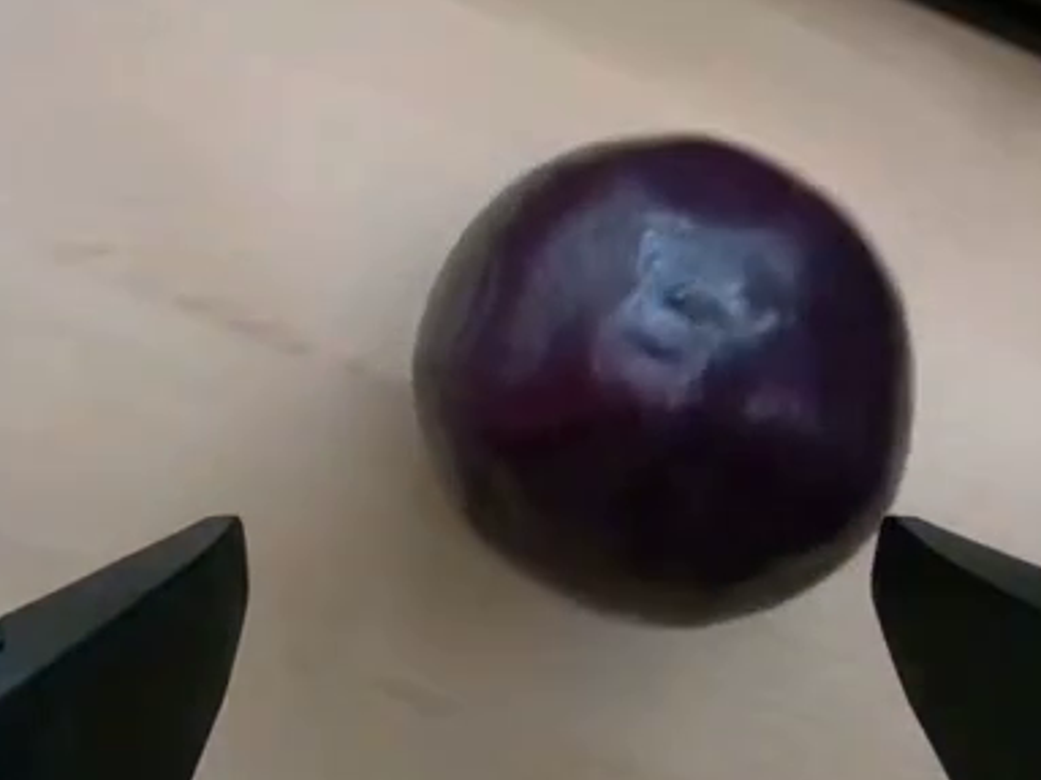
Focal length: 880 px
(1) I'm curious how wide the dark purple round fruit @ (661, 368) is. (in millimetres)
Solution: 65
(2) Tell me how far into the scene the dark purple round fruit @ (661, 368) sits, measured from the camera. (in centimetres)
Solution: 10.1
